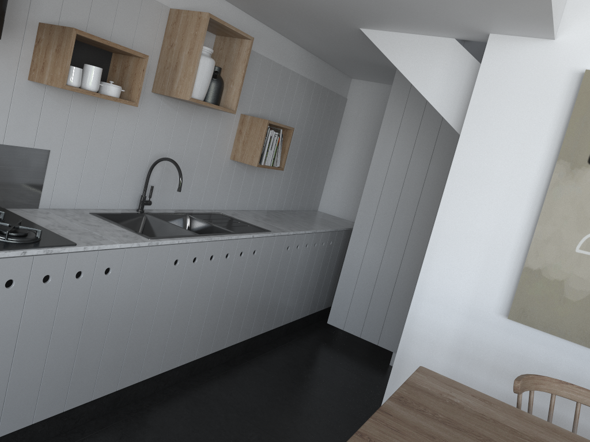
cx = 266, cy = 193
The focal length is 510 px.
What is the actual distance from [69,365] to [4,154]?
3.24 feet

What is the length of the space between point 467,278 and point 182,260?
1477 mm

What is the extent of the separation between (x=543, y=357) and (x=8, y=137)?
8.85 feet

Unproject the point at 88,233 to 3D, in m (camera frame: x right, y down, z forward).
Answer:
(-0.80, 0.18, 2.31)

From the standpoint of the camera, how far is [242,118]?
372 cm

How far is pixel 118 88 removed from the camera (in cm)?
246

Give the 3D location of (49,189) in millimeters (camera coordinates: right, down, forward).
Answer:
(-1081, -24, 2550)

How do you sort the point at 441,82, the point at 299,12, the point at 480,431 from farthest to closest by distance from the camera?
the point at 299,12
the point at 441,82
the point at 480,431

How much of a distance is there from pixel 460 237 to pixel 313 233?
58.5 inches

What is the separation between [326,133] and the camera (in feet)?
16.4

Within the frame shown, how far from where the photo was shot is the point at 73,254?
6.75 ft

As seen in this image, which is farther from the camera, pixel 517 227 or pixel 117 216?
pixel 117 216

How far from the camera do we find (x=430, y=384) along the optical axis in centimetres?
157

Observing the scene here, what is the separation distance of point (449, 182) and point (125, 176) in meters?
1.80

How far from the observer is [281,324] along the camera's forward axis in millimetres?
3940

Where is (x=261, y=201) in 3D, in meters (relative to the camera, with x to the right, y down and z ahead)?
(-0.04, 0.07, 4.32)

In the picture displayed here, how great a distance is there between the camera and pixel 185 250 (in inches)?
105

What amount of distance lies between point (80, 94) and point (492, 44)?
210 centimetres

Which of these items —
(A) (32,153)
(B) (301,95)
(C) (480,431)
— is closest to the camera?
(C) (480,431)

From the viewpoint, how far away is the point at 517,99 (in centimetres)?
253

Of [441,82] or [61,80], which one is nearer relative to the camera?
[61,80]

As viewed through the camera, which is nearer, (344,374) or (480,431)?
(480,431)

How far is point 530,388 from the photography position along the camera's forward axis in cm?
169
